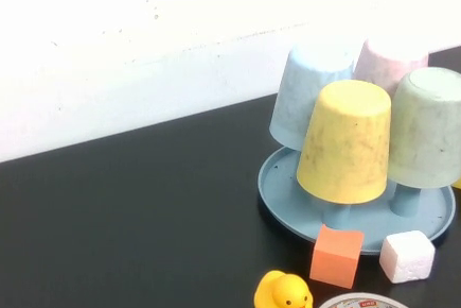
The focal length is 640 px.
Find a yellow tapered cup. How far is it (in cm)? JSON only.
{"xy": [341, 169], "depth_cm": 56.3}
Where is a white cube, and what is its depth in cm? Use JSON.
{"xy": [408, 252], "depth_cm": 55.8}
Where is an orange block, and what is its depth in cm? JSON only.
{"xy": [337, 251], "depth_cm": 55.3}
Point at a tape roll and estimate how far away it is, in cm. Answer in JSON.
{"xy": [356, 304], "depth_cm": 53.3}
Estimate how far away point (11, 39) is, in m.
0.614
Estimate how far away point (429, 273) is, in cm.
57.8
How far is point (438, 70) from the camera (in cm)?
57.3
